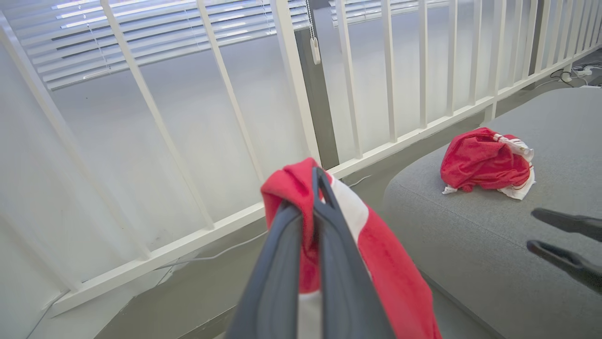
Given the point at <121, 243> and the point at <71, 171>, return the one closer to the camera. the point at <71, 171>
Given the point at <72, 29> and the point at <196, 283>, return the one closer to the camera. the point at <72, 29>
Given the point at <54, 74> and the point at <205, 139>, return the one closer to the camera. the point at <54, 74>
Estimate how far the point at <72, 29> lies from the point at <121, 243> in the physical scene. 24.6 in
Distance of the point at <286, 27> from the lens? 24.9 in
